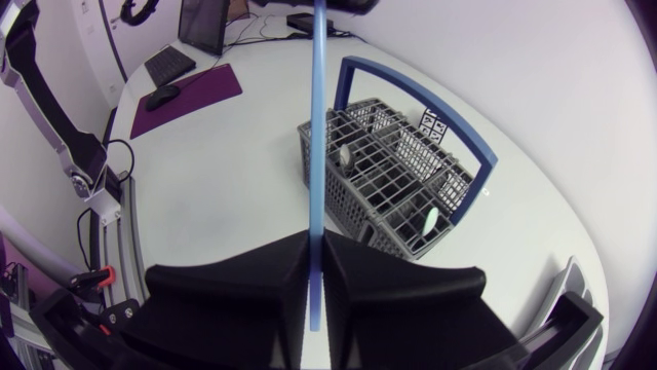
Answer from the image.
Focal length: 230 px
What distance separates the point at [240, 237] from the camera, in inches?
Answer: About 13.1 inches.
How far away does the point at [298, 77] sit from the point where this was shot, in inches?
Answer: About 24.9 inches.
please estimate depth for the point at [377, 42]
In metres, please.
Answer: About 0.804 metres.
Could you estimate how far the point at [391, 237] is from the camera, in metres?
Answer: About 0.215 metres.
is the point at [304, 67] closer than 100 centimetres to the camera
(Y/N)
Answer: Y.
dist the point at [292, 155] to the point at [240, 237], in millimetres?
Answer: About 182 millimetres.
